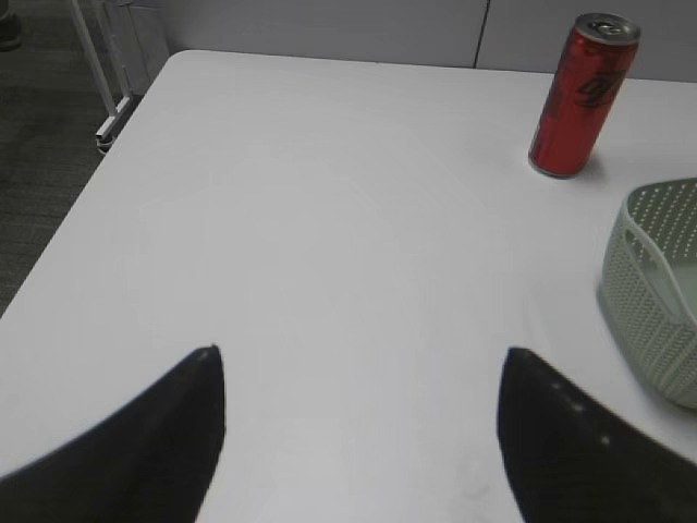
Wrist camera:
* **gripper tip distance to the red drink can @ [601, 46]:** 42 cm
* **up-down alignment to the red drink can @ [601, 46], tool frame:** up by 7 cm
